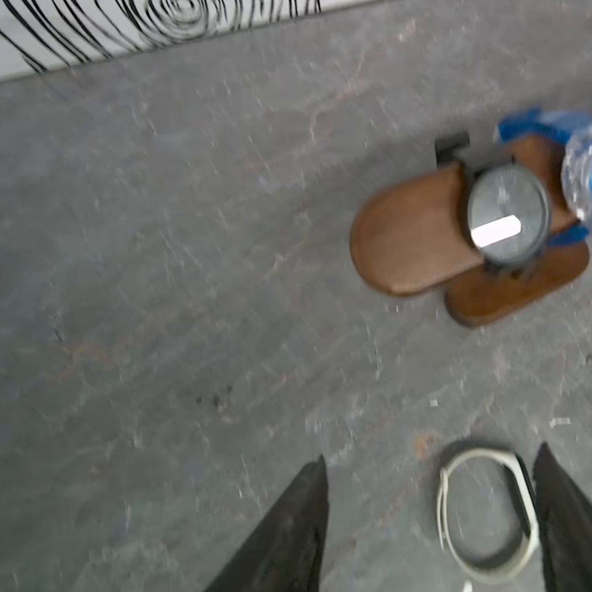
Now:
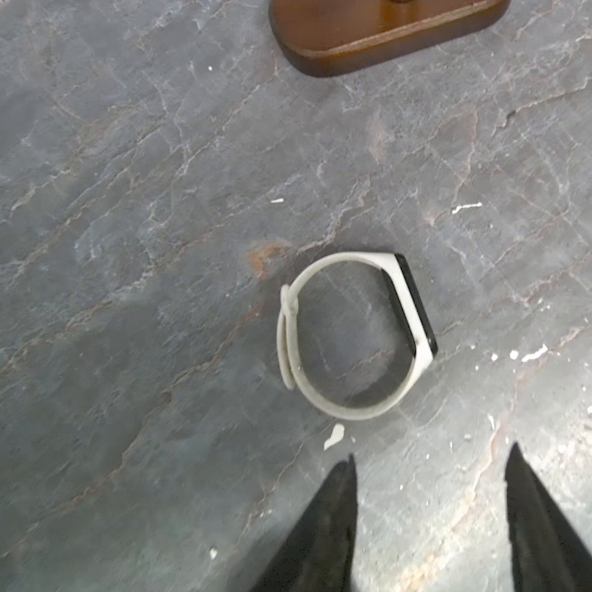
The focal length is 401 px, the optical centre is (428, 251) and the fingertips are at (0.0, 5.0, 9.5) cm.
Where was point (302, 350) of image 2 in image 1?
[448, 520]
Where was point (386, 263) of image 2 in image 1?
[510, 462]
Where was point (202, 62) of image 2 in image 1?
[392, 304]
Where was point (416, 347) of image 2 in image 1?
[530, 530]
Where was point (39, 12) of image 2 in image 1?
[301, 265]
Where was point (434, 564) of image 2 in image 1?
out of view
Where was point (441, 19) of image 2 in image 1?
[542, 288]
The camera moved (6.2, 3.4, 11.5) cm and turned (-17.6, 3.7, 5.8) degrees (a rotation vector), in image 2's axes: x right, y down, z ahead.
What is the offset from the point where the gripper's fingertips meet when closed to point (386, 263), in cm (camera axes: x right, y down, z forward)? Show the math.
In image 1: (510, 462)
Lens distortion: small
Without the rotation = (510, 462) rotated by (17.6, -3.7, -5.8) degrees = (489, 315)
Shift in x = 489 - 386 = 103 px
Pixels from centre = 489 - 428 = 61 px
Depth = (focal length × move right - pixels from centre × move ahead) / shift = (401 × 6.2 - 61 × 11.5) / 103 = (2486.2 - 701.5) / 103 = 1784.7 / 103 = 17.3 cm
Right of the camera = (x - centre x) × depth / focal length = (386 - 428) × 17.3 / 401 = -1.8 cm
Down from the camera = (y - centre y) × depth / focal length = (263 - 251) × 17.3 / 401 = 0.5 cm
Offset = (right, down, depth) - fingertips = (-1.8, 0.5, 17.3) - (0.0, 5.0, 9.5) = (-1.8, -4.5, 7.8) cm
Between the fingers? no
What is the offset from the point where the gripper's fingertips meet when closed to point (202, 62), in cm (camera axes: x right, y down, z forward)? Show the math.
In image 1: (392, 304)
Lens distortion: small
Without the rotation = (392, 304) rotated by (17.6, -3.7, -5.8) degrees = (365, 185)
Shift in x = 365 - 202 = 163 px
Pixels from centre = 365 - 428 = -63 px
Depth = (focal length × move right - pixels from centre × move ahead) / shift = (401 × 6.2 - (-63) × 11.5) / 163 = (2486.2 - (-724.5)) / 163 = 3210.7 / 163 = 19.7 cm
Right of the camera ≈ -11.1 cm
Down from the camera ≈ -8.7 cm
Offset = (right, down, depth) - fingertips = (-11.1, -8.7, 19.7) - (0.0, 5.0, 9.5) = (-11.1, -13.7, 10.2) cm
Between the fingers? no
